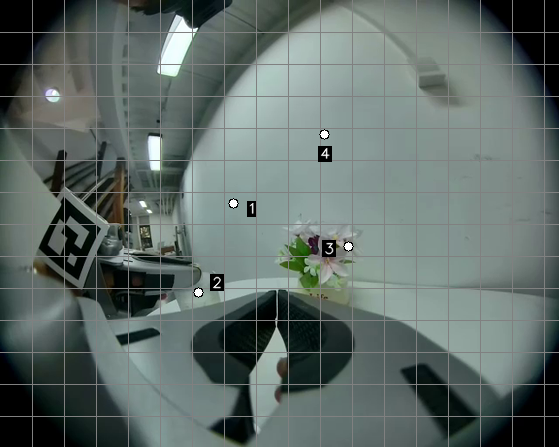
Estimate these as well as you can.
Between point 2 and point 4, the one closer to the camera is point 2.
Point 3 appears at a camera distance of 8 inches.
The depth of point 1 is 32 inches.
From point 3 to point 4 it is 15 inches.
